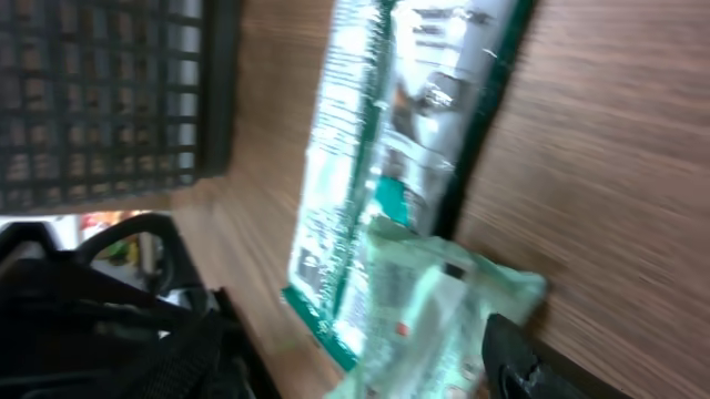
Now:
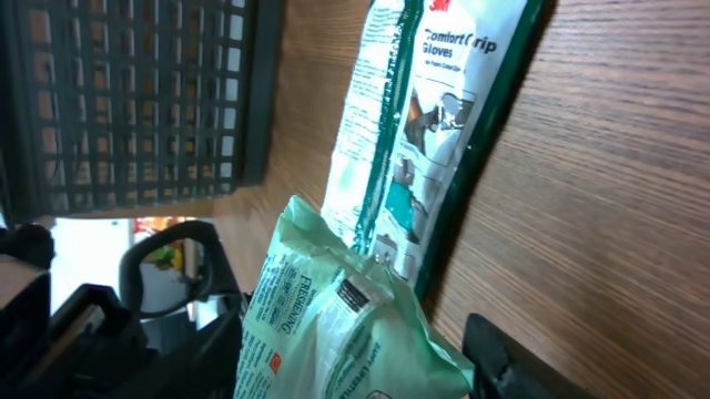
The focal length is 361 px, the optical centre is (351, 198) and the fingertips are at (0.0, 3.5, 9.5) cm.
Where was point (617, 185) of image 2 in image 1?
[620, 174]
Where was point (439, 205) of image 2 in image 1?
[441, 196]
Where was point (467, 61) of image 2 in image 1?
[458, 40]
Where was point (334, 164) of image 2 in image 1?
[311, 160]
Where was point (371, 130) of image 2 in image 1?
[350, 121]
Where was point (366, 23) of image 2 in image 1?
[338, 2]
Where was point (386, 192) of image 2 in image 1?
[372, 187]
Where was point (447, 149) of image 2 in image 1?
[443, 133]
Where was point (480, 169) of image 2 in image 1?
[475, 159]
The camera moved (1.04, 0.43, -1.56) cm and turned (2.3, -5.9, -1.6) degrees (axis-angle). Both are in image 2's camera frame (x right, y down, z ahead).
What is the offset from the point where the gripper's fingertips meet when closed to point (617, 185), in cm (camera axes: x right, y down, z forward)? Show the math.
Same point in image 1: (620, 174)
Lens distortion: small
Without the rotation = (620, 174) rotated by (-2.3, 5.9, 1.6) degrees = (683, 196)
Disparity in x = 683 - 617 = 66 px
Pixels from centre = 683 - 351 = 332 px
Depth = (focal length × move right - pixels from centre × move ahead) / disparity = (361 × 1.04 - 332 × (-1.56)) / 66 = (375.44 - (-517.92)) / 66 = 893.36 / 66 = 13.5 cm
Right of the camera ≈ 10.1 cm
Down from the camera ≈ -0.5 cm
Offset = (right, down, depth) - fingertips = (10.1, -0.5, 13.5) - (0.0, 3.5, 9.5) = (10.1, -4.0, 4.0) cm
Between the fingers? no
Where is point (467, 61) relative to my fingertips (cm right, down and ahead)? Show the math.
Same point in image 1: (458, 40)
Lens distortion: small
Without the rotation = (458, 40) rotated by (-2.3, 5.9, 1.6) degrees = (502, 55)
Disparity in x = 502 - 467 = 35 px
Pixels from centre = 502 - 351 = 151 px
Depth = (focal length × move right - pixels from centre × move ahead) / disparity = (361 × 1.04 - 151 × (-1.56)) / 35 = (375.44 - (-235.56)) / 35 = 611 / 35 = 17.5 cm
Right of the camera = (x - centre x) × depth / focal length = (467 - 351) × 17.5 / 361 = 5.6 cm
Down from the camera = (y - centre y) × depth / focal length = (61 - 198) × 17.5 / 361 = -6.6 cm
Offset = (right, down, depth) - fingertips = (5.6, -6.6, 17.5) - (0.0, 3.5, 9.5) = (5.6, -10.1, 8.0) cm
Between the fingers? no
